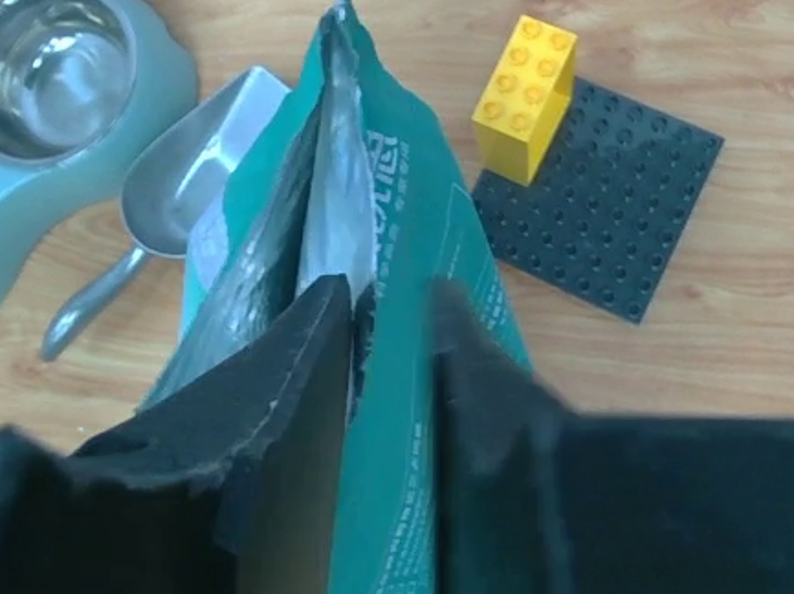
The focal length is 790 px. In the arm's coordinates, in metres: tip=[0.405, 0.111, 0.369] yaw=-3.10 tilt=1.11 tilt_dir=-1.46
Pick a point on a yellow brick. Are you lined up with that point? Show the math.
Yellow brick: at (527, 94)
Spot straight below the gripper: (378, 297)
Offset right in the image: about 0.028 m
Offset up in the image: about 0.131 m
Image right, in the arm's axes = (cos(yaw), sin(yaw)) = (cos(-3.10), sin(-3.10)) = (-0.999, -0.042)
Image up, in the arm's axes = (-sin(yaw), cos(yaw)) = (0.042, -0.999)
Move = offset right * image right + offset up * image up = 0.028 * (-0.999, -0.042) + 0.131 * (0.042, -0.999) = (-0.022, -0.132) m
New position = tip + move = (0.405, 0.111) + (-0.022, -0.132) = (0.383, -0.021) m
Distance to move = sqrt((-0.022)^2 + (-0.132)^2) = 0.134 m
Lined up (within 0.02 m)? 0.134 >= 0.02, so no
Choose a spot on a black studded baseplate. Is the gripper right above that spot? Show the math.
Black studded baseplate: at (604, 198)
Spot straight below the gripper: (378, 297)
Offset right in the image: about 0.073 m
Offset up in the image: about 0.097 m
Image right, in the arm's axes = (cos(yaw), sin(yaw)) = (cos(-3.10), sin(-3.10)) = (-0.999, -0.042)
Image up, in the arm's axes = (-sin(yaw), cos(yaw)) = (0.042, -0.999)
Move = offset right * image right + offset up * image up = 0.073 * (-0.999, -0.042) + 0.097 * (0.042, -0.999) = (-0.069, -0.100) m
New position = tip + move = (0.405, 0.111) + (-0.069, -0.100) = (0.336, 0.011) m
Distance to move = sqrt((-0.069)^2 + (-0.100)^2) = 0.121 m
Lined up (within 0.02 m)? 0.121 >= 0.02, so no
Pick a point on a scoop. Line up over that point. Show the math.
Scoop: at (191, 180)
Spot straight below the gripper: (378, 297)
Offset right in the image: about -0.198 m
Offset up in the image: about 0.119 m
Image right, in the arm's axes = (cos(yaw), sin(yaw)) = (cos(-3.10), sin(-3.10)) = (-0.999, -0.042)
Image up, in the arm's axes = (-sin(yaw), cos(yaw)) = (0.042, -0.999)
Move = offset right * image right + offset up * image up = -0.198 * (-0.999, -0.042) + 0.119 * (0.042, -0.999) = (0.203, -0.111) m
New position = tip + move = (0.405, 0.111) + (0.203, -0.111) = (0.608, 0.000) m
Distance to move = sqrt(0.203^2 + (-0.111)^2) = 0.231 m
Lined up to begin with (within 0.02 m)? 0.231 >= 0.02, so no
